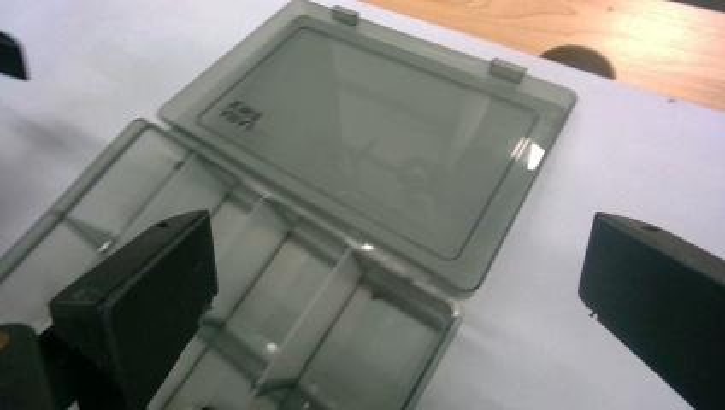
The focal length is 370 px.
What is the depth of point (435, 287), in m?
0.18
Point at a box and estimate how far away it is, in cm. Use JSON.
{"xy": [353, 140], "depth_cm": 22.3}
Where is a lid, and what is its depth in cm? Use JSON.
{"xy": [395, 132], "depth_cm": 22.2}
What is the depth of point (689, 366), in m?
0.07
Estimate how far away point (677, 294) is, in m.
0.07
